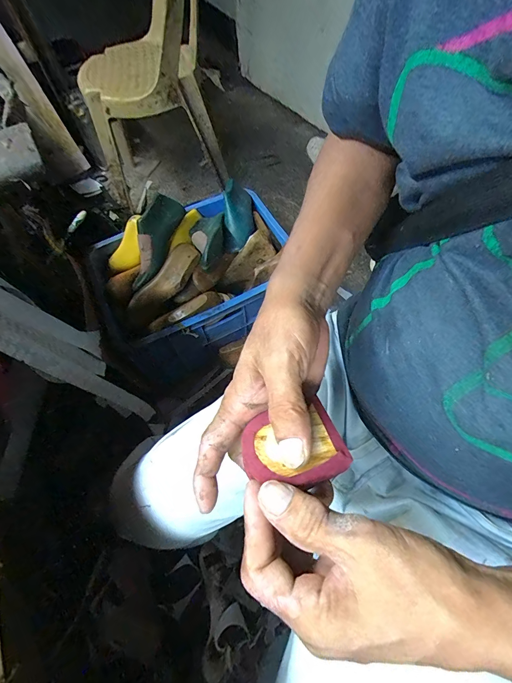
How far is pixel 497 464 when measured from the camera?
0.23m

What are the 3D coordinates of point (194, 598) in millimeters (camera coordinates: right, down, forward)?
(-129, 535, 679)

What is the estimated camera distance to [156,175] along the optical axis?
147.3cm

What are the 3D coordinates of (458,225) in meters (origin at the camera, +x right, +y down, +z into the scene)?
(0.148, -0.085, 0.239)

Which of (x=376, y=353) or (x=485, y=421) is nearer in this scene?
(x=485, y=421)

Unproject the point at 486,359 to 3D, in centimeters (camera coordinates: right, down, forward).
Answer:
(15.1, 1.2, 21.4)

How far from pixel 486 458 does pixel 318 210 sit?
236 millimetres

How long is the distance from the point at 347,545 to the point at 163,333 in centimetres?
66.3

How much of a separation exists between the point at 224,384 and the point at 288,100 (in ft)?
5.03

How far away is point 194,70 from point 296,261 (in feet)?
3.90

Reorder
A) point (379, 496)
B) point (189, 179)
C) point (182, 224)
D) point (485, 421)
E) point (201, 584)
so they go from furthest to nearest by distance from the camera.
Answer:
point (189, 179) → point (182, 224) → point (201, 584) → point (379, 496) → point (485, 421)

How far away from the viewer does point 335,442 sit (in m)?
0.22

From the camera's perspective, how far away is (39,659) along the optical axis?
2.075 ft

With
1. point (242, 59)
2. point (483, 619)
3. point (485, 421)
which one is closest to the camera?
point (483, 619)

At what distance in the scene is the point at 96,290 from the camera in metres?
0.84

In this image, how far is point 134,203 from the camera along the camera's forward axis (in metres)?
1.41

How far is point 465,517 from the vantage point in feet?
0.96

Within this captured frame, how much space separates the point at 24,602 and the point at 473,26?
1026 mm

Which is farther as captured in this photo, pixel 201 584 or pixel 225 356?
pixel 225 356

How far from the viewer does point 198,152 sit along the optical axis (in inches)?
53.13

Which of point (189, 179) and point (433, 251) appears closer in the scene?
point (433, 251)

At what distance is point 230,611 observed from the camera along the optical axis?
677 mm

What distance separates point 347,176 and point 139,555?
0.90 meters
